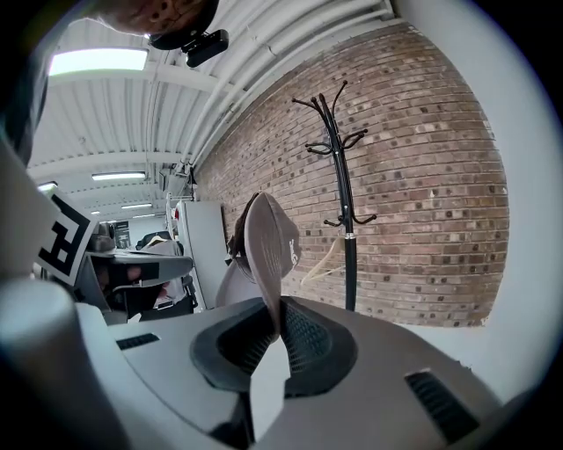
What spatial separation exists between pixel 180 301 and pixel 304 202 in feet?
5.12

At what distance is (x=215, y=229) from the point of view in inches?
70.74

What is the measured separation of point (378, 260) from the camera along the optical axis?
70.6 centimetres

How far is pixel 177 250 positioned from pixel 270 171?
4.075 feet

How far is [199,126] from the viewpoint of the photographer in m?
1.42

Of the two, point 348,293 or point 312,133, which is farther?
point 312,133

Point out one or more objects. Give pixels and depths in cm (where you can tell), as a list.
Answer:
- black coat stand (341, 177): 54.5 cm
- wooden hanger (322, 259)

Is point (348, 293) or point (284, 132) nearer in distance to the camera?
point (348, 293)

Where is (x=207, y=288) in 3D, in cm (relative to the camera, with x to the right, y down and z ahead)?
(-101.2, 85.2, 163.4)

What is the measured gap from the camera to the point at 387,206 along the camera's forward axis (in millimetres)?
640

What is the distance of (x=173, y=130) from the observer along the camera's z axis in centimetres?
167.6

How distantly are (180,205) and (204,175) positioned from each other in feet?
4.23

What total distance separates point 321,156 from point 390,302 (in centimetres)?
111.9

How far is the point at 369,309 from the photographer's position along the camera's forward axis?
753 millimetres

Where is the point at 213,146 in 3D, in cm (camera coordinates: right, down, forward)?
(-121.2, -150.1, 206.4)

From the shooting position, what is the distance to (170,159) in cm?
227.2

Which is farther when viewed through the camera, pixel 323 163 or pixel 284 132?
pixel 284 132

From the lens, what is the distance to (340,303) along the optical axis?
90.6 cm
